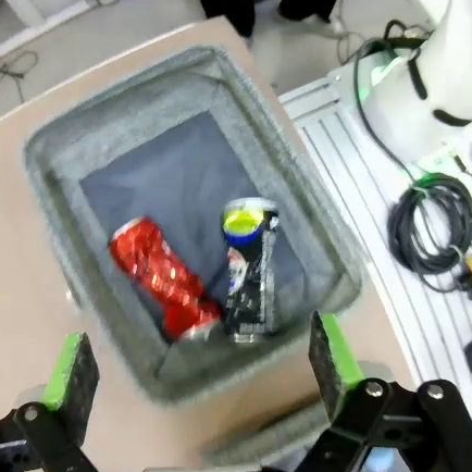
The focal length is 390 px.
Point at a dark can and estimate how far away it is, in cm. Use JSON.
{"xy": [251, 218], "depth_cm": 35.3}
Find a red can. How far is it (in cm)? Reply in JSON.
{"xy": [143, 255], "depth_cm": 35.9}
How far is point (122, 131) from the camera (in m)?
0.408
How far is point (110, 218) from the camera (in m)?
0.407
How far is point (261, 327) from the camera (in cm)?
33.3
